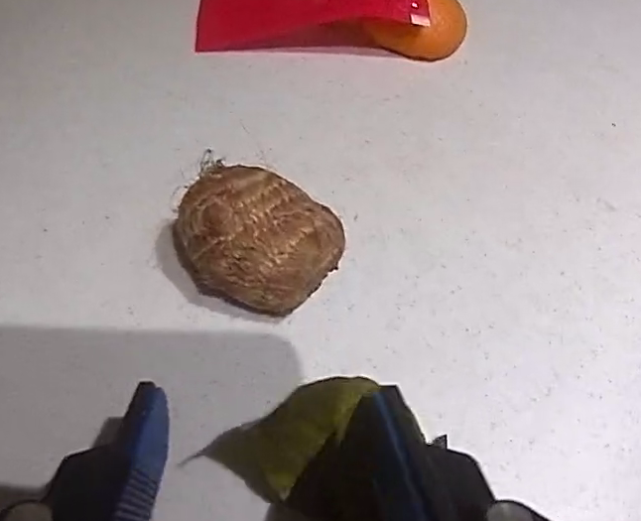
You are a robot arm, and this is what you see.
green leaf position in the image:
312,444
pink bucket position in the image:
Not visible
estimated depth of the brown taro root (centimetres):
14.5
